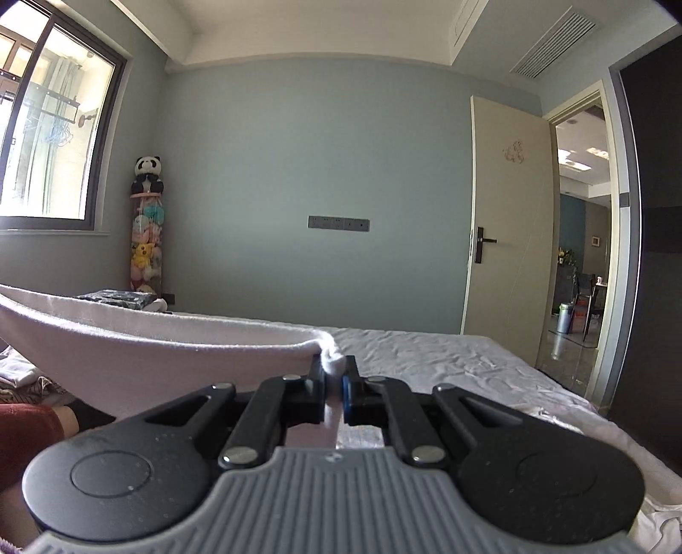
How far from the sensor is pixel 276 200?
230.4 cm

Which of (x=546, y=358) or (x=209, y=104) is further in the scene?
(x=546, y=358)

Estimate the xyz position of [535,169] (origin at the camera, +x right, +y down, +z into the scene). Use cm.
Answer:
(160.3, -94.1, 208.3)

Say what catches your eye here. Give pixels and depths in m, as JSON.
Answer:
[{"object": "bed", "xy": [448, 358], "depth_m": 1.169}]

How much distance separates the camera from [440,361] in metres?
1.137

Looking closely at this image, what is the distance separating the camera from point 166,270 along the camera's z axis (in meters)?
2.384

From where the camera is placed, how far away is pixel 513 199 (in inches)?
82.39

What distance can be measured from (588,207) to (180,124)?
6473 millimetres

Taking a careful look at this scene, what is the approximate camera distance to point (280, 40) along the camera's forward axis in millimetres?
2036

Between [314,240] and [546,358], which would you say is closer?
[314,240]

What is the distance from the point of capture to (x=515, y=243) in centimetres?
212.1

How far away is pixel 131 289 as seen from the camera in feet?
7.372

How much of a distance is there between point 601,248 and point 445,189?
15.994 ft

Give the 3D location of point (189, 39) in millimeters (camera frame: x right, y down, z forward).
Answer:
(-1325, -2242, 2018)

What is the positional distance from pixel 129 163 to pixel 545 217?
3.362 metres

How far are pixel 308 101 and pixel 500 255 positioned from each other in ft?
6.140

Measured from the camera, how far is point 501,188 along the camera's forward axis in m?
2.086
